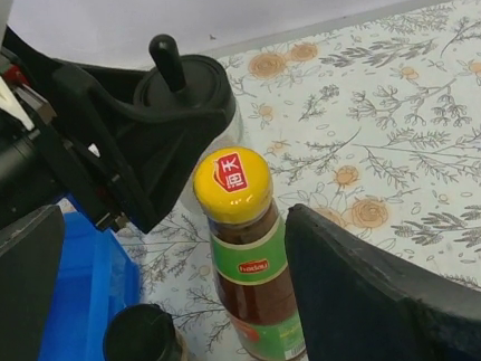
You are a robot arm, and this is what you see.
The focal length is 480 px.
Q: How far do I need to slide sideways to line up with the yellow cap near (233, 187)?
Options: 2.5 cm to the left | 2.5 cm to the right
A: 2.5 cm to the right
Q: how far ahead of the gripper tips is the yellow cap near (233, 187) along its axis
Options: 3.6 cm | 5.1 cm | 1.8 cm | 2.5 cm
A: 3.6 cm
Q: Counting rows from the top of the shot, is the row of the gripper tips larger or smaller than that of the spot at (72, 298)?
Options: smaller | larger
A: smaller
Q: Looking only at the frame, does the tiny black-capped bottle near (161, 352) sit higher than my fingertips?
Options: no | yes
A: no
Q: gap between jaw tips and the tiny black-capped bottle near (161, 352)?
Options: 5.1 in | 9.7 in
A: 5.1 in
